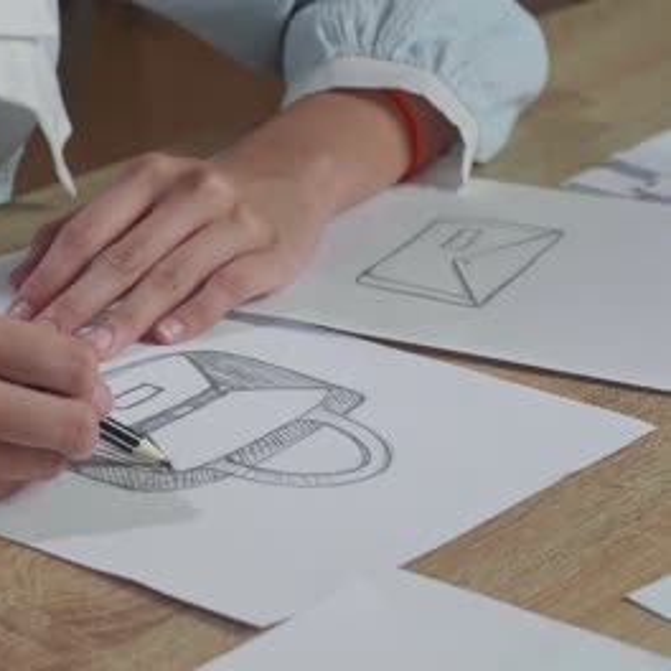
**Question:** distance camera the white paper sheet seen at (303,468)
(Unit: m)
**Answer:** 0.932 meters.

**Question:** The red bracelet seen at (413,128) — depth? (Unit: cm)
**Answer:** 122.3 centimeters.

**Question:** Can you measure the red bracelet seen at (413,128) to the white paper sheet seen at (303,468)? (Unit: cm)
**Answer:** 33.0 centimeters.

